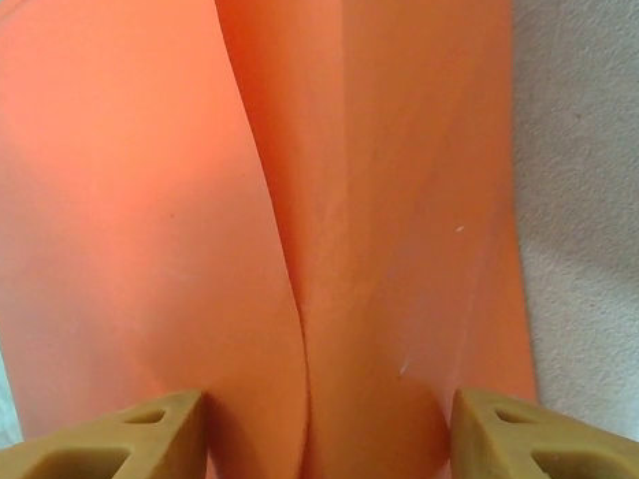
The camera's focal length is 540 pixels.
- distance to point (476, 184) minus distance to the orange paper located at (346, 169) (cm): 2.1
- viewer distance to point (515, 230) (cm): 12.0
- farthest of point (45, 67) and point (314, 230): point (45, 67)
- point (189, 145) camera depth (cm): 9.6
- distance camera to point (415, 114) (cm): 8.9
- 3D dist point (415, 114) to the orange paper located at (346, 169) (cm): 1.6
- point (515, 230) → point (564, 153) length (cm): 2.0
